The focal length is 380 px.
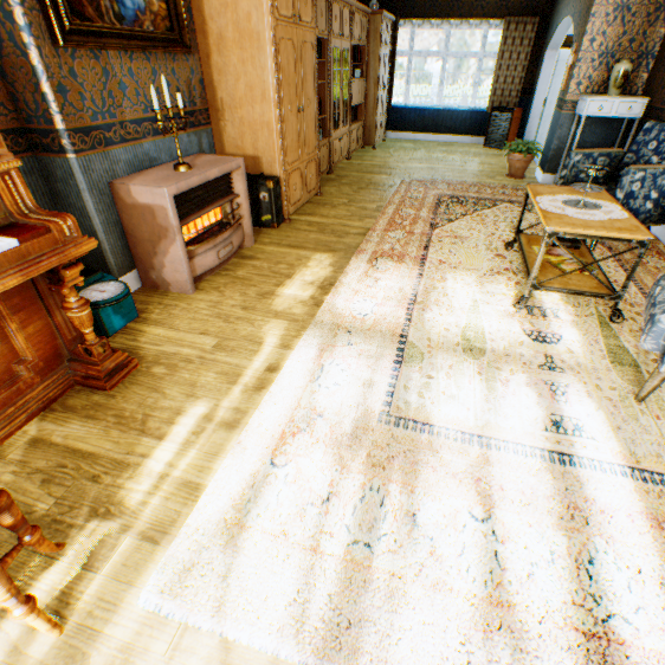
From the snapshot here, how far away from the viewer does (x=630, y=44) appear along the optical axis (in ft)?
17.5

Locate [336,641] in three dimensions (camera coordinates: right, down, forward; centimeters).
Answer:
(2, 107, 131)

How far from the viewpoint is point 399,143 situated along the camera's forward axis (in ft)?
32.5

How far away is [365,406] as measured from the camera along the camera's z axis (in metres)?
2.20

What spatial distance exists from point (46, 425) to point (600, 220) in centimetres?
390

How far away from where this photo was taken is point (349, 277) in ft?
11.7

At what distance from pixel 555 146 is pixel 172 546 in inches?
301

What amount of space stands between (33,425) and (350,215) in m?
4.09

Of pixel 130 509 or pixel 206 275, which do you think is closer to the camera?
pixel 130 509

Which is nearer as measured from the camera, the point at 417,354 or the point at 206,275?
the point at 417,354

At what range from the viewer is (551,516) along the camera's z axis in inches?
64.9

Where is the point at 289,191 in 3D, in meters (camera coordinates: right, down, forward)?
(-0.53, -1.78, 4.78)

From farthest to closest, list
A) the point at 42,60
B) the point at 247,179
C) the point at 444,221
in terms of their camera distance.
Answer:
the point at 444,221 > the point at 247,179 > the point at 42,60

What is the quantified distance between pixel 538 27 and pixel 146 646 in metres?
12.0

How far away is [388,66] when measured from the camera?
917 centimetres

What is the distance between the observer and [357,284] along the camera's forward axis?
3448 mm

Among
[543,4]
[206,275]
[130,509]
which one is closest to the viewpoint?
[130,509]

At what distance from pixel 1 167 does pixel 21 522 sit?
152cm

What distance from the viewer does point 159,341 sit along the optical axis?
111 inches

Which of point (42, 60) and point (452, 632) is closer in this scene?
point (452, 632)

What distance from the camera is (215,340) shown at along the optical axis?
2821 mm

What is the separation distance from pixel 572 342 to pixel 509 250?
1.62 metres

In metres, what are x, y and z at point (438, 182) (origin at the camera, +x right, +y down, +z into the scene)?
(1.88, -2.63, 6.58)
